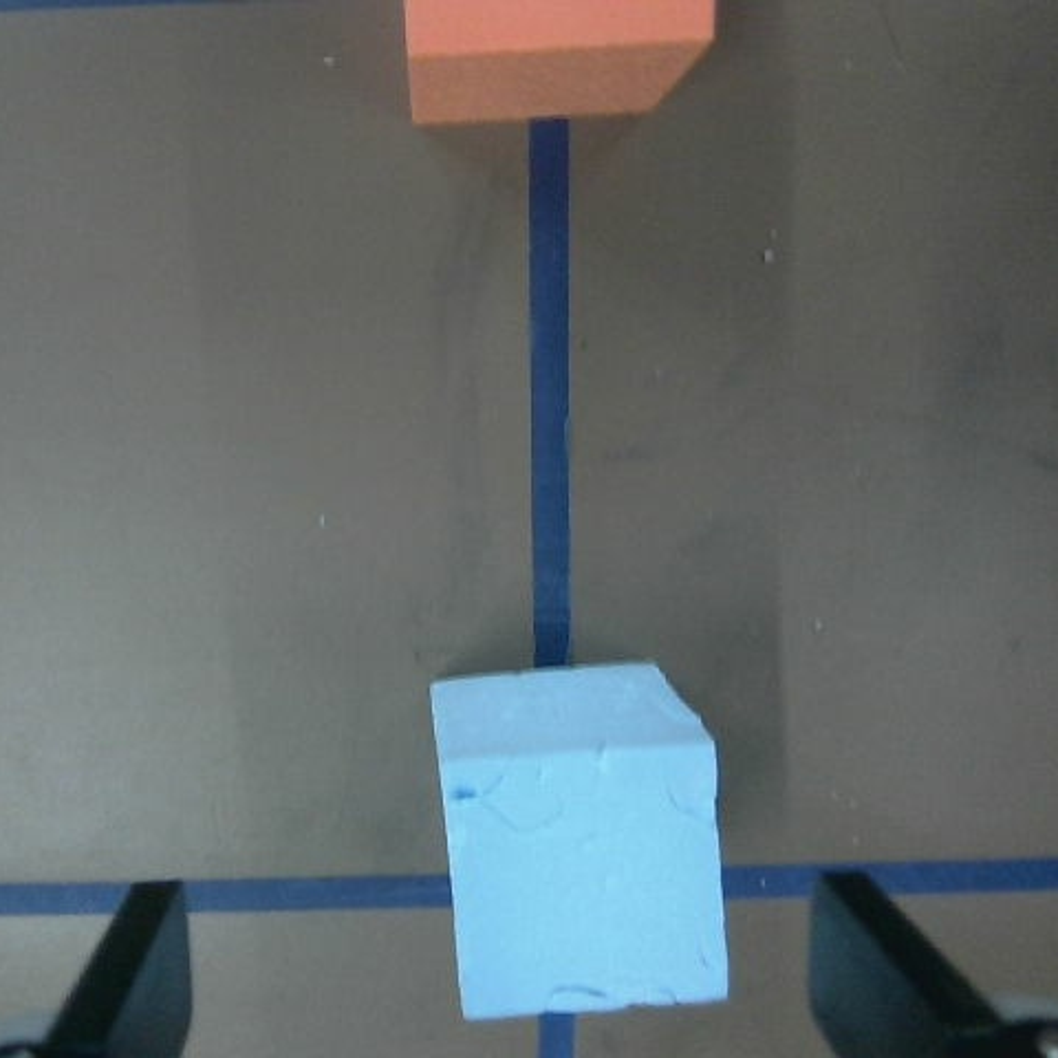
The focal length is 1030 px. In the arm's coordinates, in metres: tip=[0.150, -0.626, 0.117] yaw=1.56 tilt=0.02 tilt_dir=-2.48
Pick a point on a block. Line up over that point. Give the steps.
Block: pixel (576, 770)
Spot straight below the gripper: (476, 772)
Offset right in the image: about 0.021 m
Offset up in the image: about 0.000 m
Image right, in the arm's axes = (cos(yaw), sin(yaw)) = (cos(1.56), sin(1.56)) = (0.011, 1.000)
Image up, in the arm's axes = (-sin(yaw), cos(yaw)) = (-1.000, 0.011)
Move = offset right * image right + offset up * image up = 0.021 * (0.011, 1.000) + 0.000 * (-1.000, 0.011) = (0.000, 0.021) m
New position = tip + move = (0.150, -0.626) + (0.000, 0.021) = (0.150, -0.605) m
Length of the move = sqrt(0.000^2 + 0.021^2) = 0.021 m
Lined up before the move (within 0.02 m)? 0.021 >= 0.02, so no
